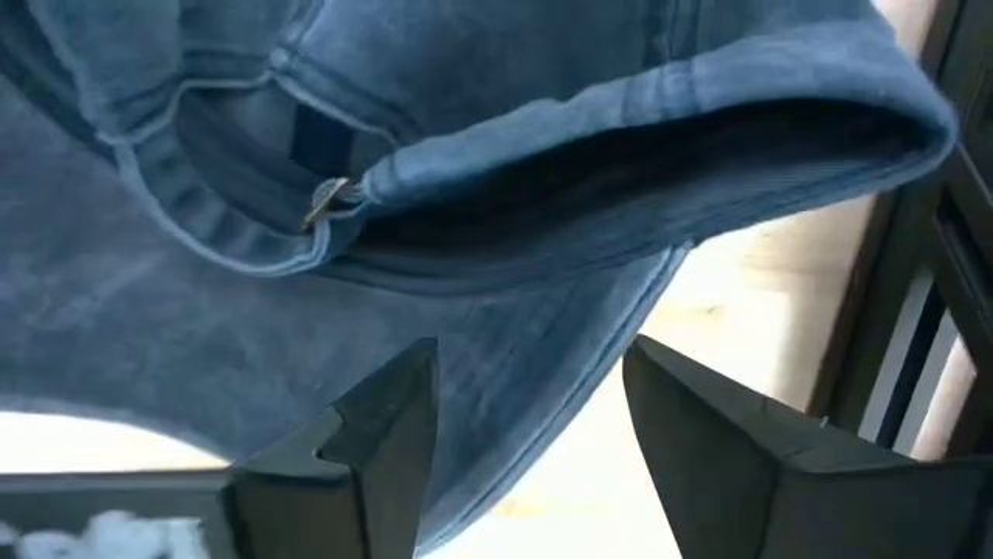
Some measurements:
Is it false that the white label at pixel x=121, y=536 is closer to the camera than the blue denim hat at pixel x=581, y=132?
no
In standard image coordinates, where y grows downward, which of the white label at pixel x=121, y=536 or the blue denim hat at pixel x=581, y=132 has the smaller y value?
the blue denim hat
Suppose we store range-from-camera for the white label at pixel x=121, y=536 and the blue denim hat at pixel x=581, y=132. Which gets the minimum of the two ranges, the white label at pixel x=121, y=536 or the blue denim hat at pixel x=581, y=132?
the white label
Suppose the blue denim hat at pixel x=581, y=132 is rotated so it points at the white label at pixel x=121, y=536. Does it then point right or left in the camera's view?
left
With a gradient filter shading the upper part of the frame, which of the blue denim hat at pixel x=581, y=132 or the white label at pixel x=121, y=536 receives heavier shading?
the blue denim hat
